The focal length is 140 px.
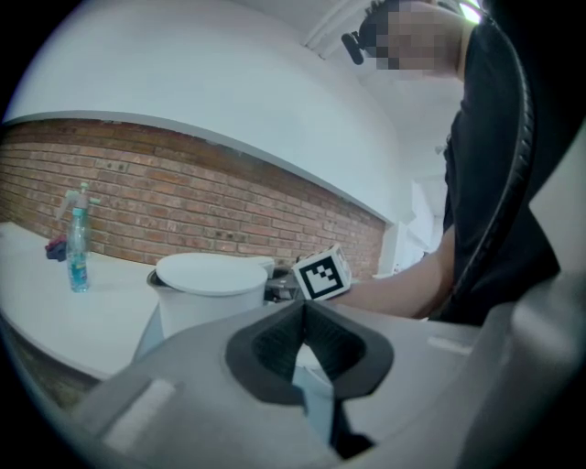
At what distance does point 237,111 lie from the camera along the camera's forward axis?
53.4 cm

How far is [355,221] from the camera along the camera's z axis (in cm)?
128.9

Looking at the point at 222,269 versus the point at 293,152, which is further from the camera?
the point at 293,152

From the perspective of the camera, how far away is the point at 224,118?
20.02 inches

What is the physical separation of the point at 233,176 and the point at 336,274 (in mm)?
726

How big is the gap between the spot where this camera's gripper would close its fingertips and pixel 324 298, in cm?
9.3

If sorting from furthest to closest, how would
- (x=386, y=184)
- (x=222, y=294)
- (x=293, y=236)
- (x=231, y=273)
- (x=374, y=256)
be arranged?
1. (x=374, y=256)
2. (x=386, y=184)
3. (x=293, y=236)
4. (x=231, y=273)
5. (x=222, y=294)

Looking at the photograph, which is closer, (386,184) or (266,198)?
(266,198)

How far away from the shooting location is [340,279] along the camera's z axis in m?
0.18

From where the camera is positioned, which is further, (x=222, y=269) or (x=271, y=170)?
(x=271, y=170)

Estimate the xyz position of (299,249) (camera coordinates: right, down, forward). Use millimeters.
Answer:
(26, 117, 928)

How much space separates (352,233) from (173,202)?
4.433 ft

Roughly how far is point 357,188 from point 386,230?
3.310 ft

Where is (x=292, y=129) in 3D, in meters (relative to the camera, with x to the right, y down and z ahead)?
(-0.021, -0.616, 0.714)

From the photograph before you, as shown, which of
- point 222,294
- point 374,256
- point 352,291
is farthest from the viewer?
point 374,256

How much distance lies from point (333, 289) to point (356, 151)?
1283 millimetres

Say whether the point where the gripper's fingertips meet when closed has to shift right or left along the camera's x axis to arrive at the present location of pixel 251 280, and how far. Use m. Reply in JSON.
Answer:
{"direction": "left", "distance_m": 0.055}

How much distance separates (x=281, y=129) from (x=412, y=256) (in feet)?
12.50

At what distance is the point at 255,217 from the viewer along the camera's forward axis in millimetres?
758

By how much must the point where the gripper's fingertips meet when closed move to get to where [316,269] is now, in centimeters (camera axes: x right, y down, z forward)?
(2.1, -0.1, 8.0)

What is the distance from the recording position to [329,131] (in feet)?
2.87

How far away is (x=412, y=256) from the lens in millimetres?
2801

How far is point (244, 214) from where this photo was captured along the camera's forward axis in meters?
0.72

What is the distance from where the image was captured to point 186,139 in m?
0.52

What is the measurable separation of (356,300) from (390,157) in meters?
2.06

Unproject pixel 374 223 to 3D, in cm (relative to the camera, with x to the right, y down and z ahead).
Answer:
(92.8, -10.1, 151.5)

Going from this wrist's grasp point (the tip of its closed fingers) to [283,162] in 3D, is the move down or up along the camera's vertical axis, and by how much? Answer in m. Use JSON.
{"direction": "up", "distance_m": 0.448}
